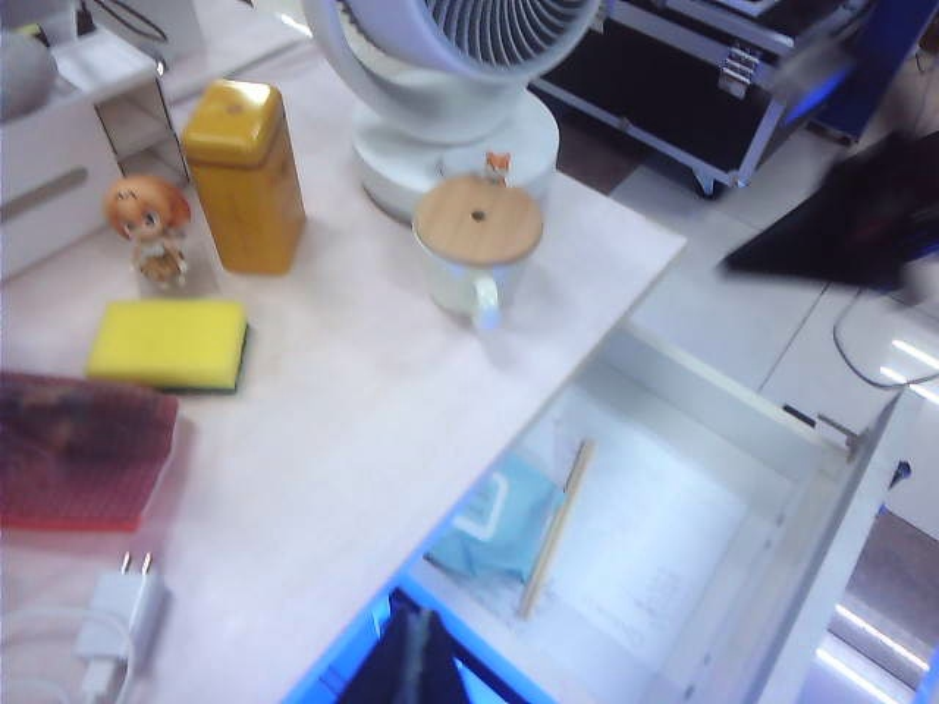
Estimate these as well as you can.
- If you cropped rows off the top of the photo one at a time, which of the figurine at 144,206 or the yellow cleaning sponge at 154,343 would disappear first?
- the figurine
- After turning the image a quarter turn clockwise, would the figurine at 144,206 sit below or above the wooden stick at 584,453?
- above
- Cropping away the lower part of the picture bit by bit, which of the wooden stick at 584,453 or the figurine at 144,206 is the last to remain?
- the figurine
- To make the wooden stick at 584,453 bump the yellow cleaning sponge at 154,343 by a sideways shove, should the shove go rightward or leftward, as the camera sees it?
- leftward
